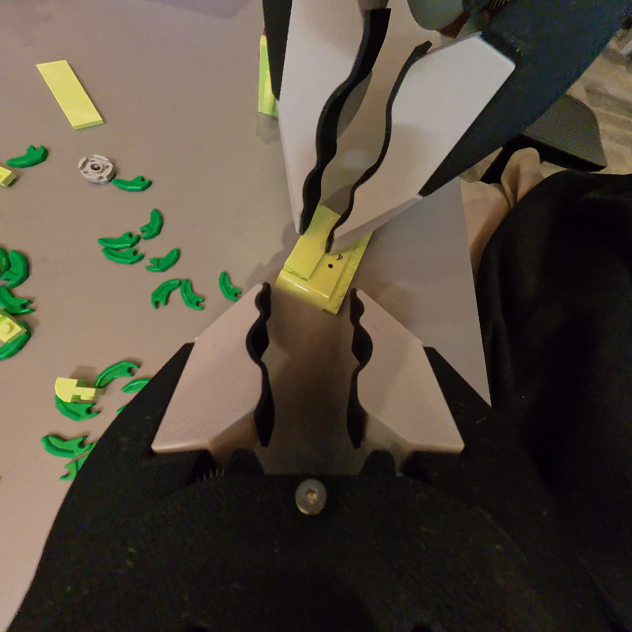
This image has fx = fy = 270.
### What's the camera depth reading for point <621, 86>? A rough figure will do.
69 inches.

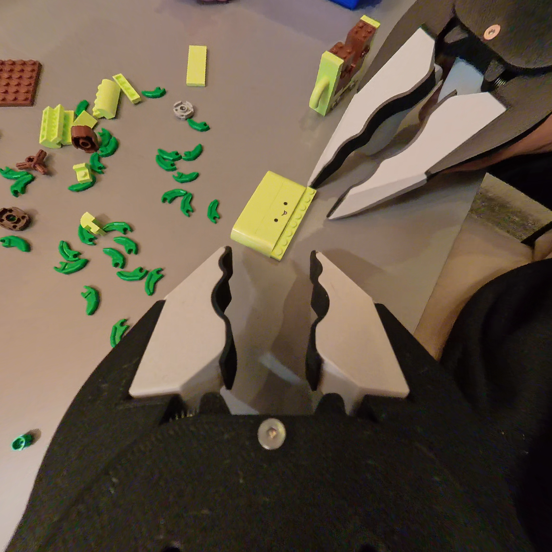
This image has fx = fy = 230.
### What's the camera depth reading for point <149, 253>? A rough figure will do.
6 inches.

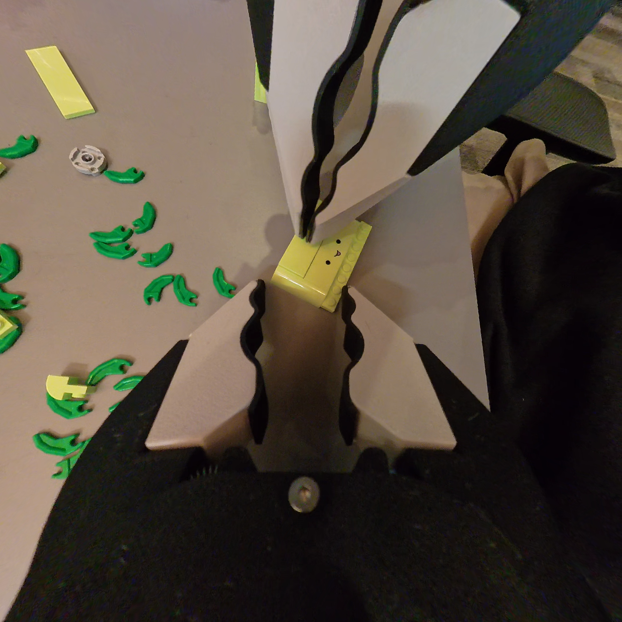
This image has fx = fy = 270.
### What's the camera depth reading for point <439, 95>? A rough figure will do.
3 inches.

